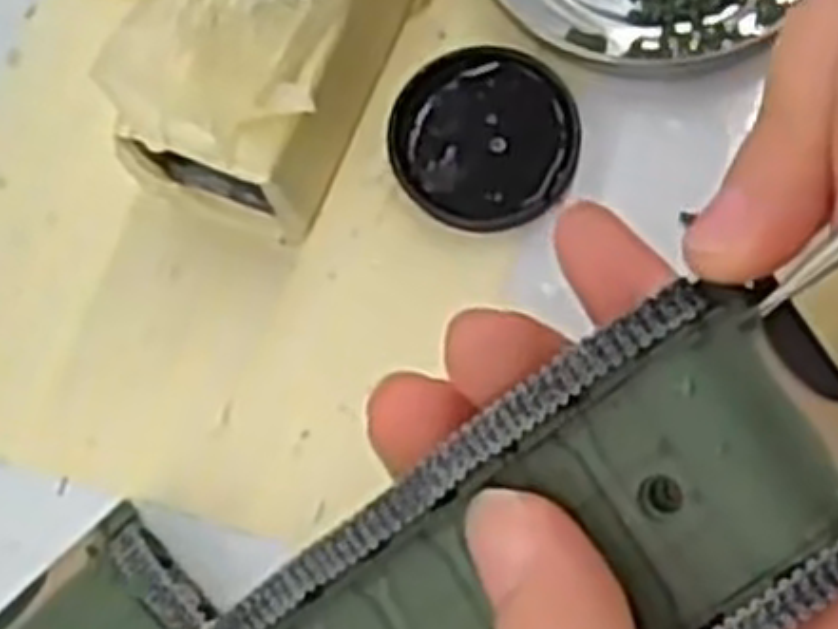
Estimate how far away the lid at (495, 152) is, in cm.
28.1
